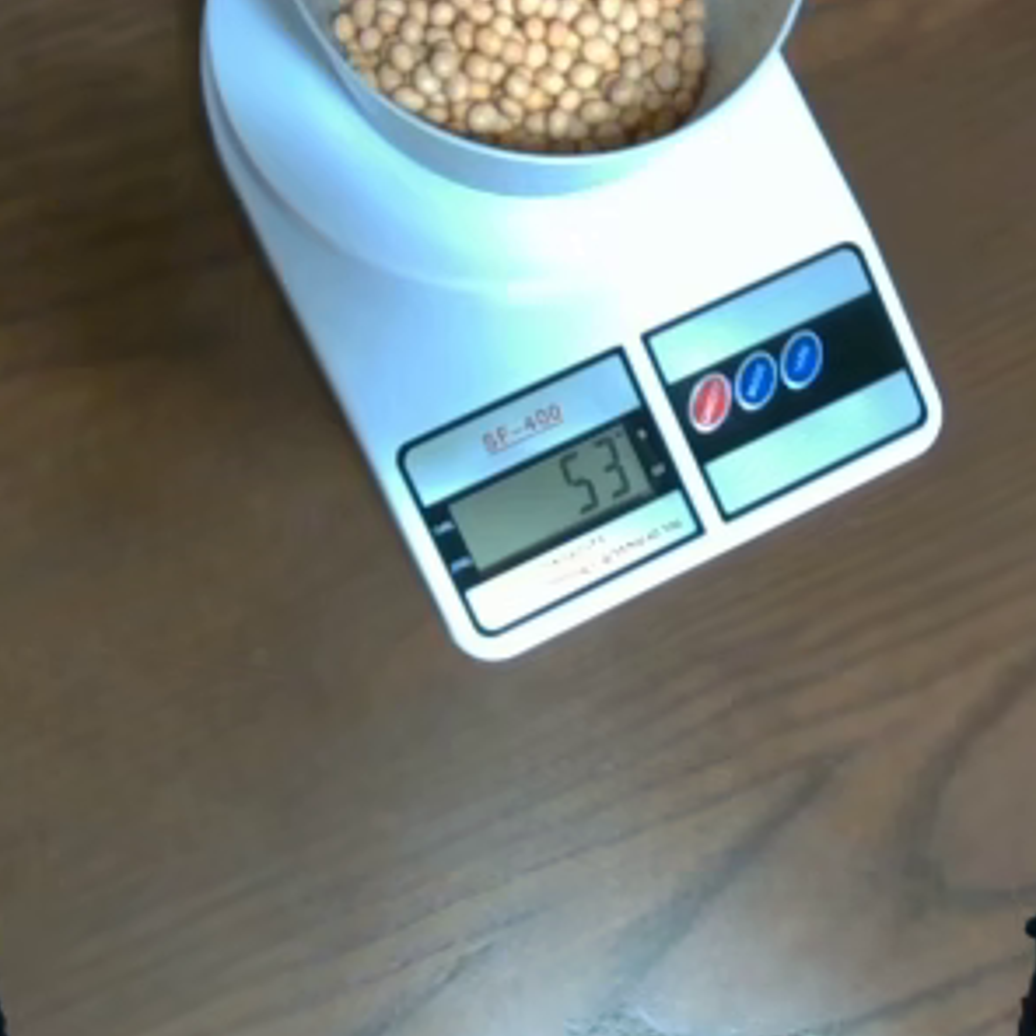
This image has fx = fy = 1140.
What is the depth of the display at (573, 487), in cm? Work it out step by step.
Actual size ≈ 5.2 cm
Opposite edges: (462, 538), (637, 458)
Size in the image = √((637 − 462)² + (538 − 458)²) = 192 px
Depth = focal length × actual size ÷ size in the image = 1140 × 5.2 ÷ 192 = 30.9 cm
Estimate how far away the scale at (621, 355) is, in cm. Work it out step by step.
Actual size ≈ 15.0 cm
Opposite edges: (312, 342), (804, 104)
Size in the image = √((804 − 312)² + (342 − 104)²) = 547 px
Depth = focal length × actual size ÷ size in the image = 1140 × 15.0 ÷ 547 = 31.3 cm
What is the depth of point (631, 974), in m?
0.314
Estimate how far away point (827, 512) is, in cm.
33.0
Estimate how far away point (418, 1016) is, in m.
0.307
